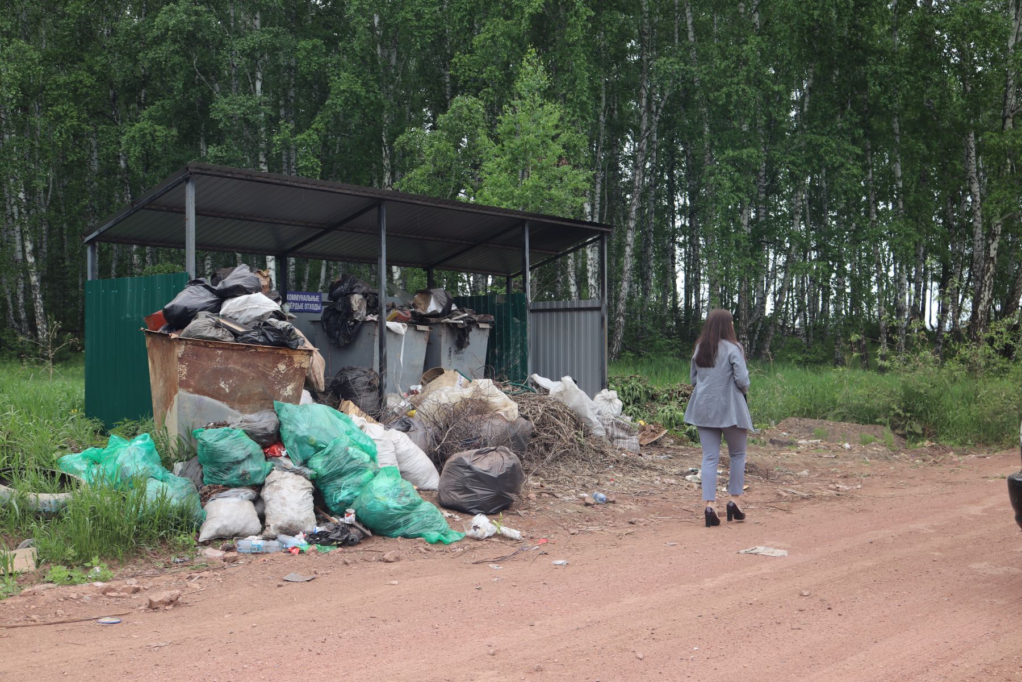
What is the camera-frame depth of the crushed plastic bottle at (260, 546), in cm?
554.7
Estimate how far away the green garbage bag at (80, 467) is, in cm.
624.6
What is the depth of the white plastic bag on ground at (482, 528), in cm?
616.0
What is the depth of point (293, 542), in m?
5.676
